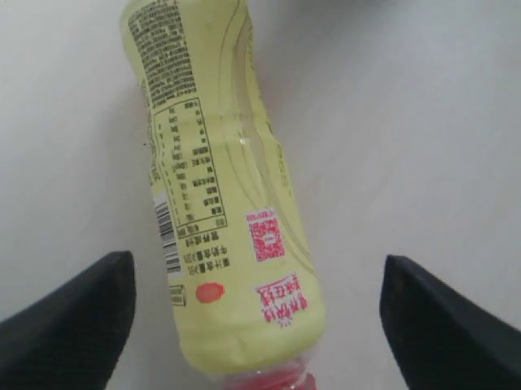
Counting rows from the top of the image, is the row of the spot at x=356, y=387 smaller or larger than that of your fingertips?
larger
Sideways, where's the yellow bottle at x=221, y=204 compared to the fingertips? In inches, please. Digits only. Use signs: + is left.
0.6
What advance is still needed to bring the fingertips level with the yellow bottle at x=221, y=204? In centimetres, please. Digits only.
3.5
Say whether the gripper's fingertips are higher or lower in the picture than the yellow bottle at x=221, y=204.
lower
